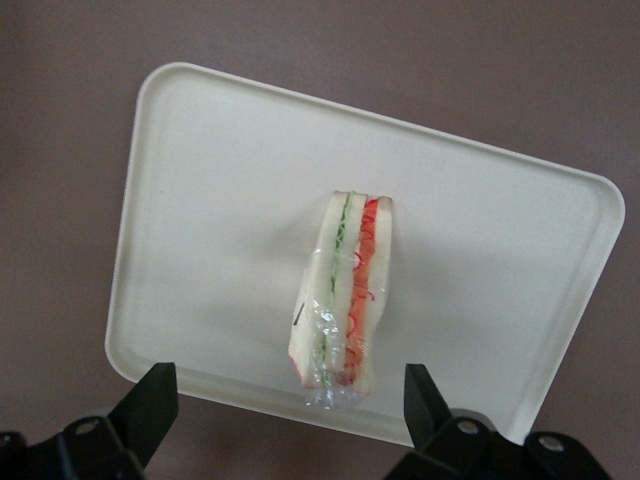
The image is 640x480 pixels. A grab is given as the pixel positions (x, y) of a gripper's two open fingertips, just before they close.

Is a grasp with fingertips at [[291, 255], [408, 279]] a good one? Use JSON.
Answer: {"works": true}

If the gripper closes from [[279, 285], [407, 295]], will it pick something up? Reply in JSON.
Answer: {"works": true}

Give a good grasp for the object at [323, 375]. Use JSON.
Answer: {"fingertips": [[287, 283], [399, 306]]}

